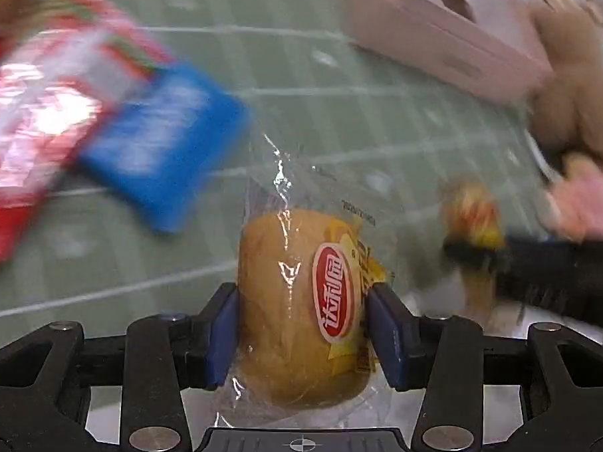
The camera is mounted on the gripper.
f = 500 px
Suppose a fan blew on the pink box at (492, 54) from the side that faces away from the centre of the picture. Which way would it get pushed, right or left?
left
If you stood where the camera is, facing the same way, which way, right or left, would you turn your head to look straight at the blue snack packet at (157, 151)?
left
